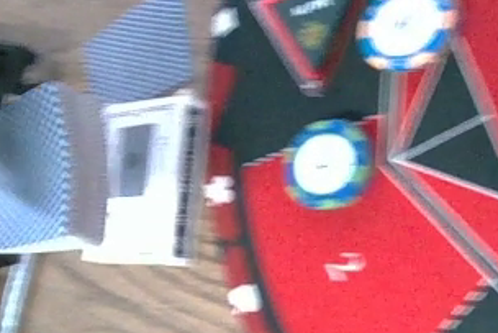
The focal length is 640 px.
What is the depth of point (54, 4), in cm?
45.0
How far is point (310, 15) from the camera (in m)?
0.307
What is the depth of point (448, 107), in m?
0.266
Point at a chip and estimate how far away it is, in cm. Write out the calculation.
Position in the image: (405, 27)
Opposite edges: (357, 26), (456, 26)
Size in pixels = 456 - 357 = 99 px
True size ≈ 4.4 cm
Depth = focal length × true size / size in pixels = 640 × 4.4 / 99 = 28.4 cm
